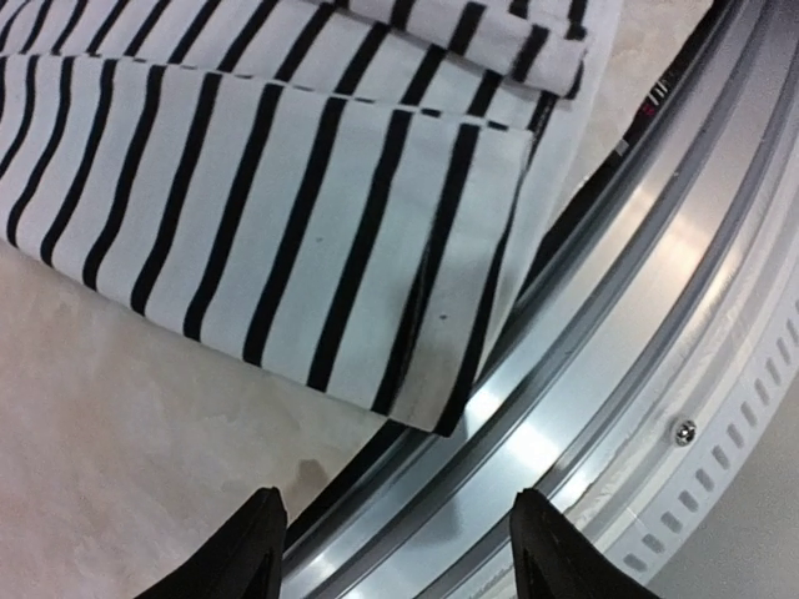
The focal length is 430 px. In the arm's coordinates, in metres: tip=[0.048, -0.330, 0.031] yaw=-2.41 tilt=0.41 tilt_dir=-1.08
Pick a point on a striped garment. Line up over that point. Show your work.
Striped garment: pixel (315, 186)
Going straight down, the gripper lands at: (388, 466)
Offset right in the picture: about -0.021 m
Offset up in the picture: about 0.082 m
Picture right, in the arm's axes = (cos(yaw), sin(yaw)) = (cos(-2.41), sin(-2.41)) = (-0.744, -0.668)
Picture up, in the arm's axes = (-sin(yaw), cos(yaw)) = (0.668, -0.744)
Move = offset right * picture right + offset up * picture up = -0.021 * (-0.744, -0.668) + 0.082 * (0.668, -0.744) = (0.070, -0.047) m
Target = tip + move = (0.048, -0.330) + (0.070, -0.047) = (0.118, -0.377) m
Length of the move = sqrt(0.070^2 + (-0.047)^2) = 0.084 m
Lined up to begin with (within 0.02 m)? 0.084 >= 0.02, so no
